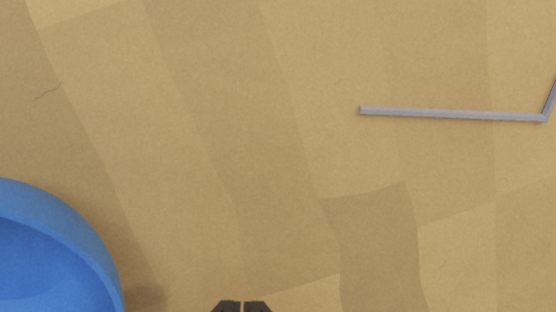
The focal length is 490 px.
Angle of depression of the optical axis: 59 deg
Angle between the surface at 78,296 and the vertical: 36 deg
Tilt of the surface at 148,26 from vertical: 90 deg
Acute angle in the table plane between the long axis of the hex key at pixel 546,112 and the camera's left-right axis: 8 deg
